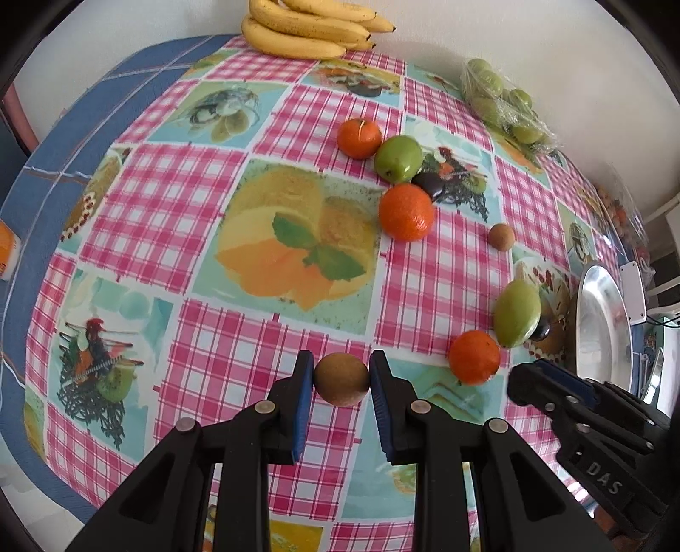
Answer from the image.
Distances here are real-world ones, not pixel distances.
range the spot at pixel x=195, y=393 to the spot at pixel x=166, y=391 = 2.1 centimetres
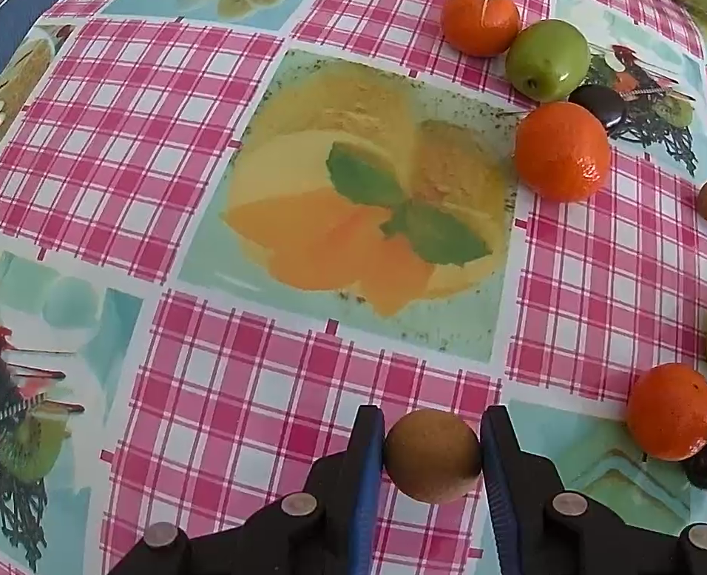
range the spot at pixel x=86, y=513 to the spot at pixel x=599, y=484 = 18.7 centimetres
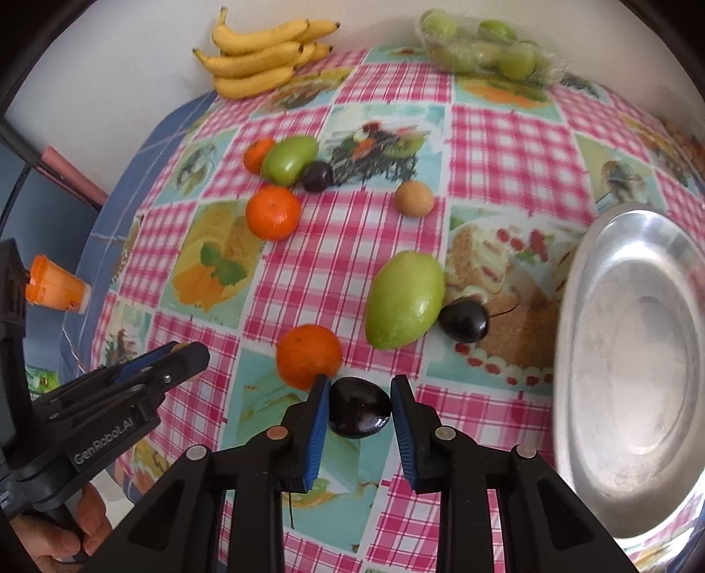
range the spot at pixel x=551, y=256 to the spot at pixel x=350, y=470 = 18.5 centimetres
